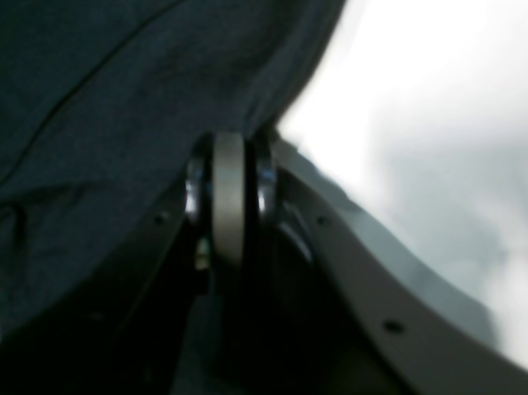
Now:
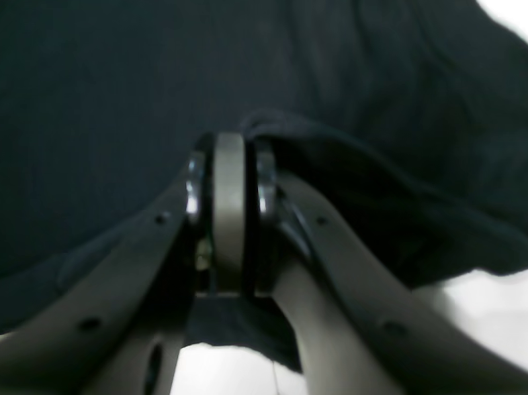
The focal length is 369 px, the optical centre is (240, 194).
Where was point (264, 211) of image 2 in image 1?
on the gripper
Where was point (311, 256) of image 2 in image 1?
on the gripper
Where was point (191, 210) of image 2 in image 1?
on the gripper
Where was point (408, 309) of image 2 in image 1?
on the gripper
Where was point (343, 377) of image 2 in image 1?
on the gripper
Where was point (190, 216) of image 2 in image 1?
on the gripper
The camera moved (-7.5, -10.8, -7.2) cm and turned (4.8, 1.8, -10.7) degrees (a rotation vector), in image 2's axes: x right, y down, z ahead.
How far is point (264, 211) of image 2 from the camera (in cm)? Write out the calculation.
Same point in image 1: it moves with the camera, so can't triangulate
Estimated depth ~ 9.1 cm
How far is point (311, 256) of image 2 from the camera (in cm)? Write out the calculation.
Same point in image 1: it moves with the camera, so can't triangulate
Estimated depth ~ 7.4 cm
